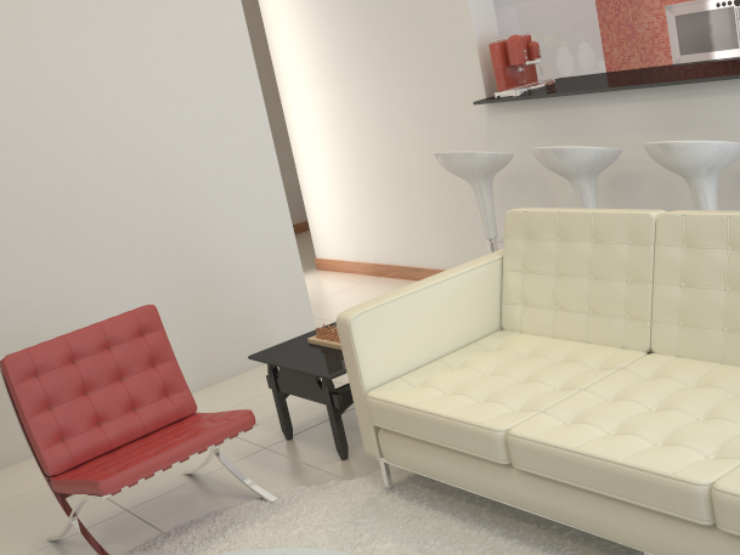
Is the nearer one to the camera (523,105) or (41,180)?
(41,180)

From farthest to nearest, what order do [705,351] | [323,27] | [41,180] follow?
[323,27] → [41,180] → [705,351]

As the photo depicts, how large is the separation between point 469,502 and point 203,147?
2847 mm

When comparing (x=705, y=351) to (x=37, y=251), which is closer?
(x=705, y=351)

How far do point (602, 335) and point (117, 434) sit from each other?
1.97 metres

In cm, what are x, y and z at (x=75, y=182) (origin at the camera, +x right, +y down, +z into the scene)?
(-152, -49, 557)

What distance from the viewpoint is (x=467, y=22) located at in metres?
6.34

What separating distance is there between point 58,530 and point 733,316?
9.37 ft

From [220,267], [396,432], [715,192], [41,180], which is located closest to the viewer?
[396,432]

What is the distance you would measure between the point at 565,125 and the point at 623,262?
7.22 feet

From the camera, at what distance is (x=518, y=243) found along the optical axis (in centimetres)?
436

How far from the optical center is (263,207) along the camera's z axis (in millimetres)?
6210

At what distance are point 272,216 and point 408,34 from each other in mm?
1534

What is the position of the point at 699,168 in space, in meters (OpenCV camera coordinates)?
(1.45, -0.48, 4.73)

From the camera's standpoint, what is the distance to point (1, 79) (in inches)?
209

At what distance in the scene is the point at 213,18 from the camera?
595cm

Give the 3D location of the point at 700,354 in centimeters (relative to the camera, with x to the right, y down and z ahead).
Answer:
(112, 26, 363)

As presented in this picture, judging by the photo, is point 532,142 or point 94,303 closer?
point 94,303

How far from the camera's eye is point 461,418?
360 centimetres

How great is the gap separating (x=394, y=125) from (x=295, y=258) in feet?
4.50

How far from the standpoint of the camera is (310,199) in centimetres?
835

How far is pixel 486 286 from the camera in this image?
14.4ft

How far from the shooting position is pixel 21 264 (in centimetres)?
543
